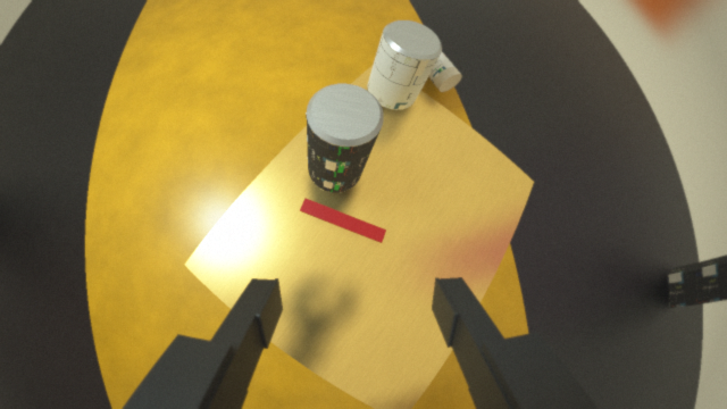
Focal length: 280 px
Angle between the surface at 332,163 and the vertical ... 0°
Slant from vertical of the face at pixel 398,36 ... 89°
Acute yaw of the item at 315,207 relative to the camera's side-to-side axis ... 20°
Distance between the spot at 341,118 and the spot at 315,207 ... 5.0 inches
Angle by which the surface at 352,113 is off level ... 0°
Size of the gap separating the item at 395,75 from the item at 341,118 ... 3.3 inches
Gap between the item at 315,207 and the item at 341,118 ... 0.7 inches
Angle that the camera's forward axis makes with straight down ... 19°
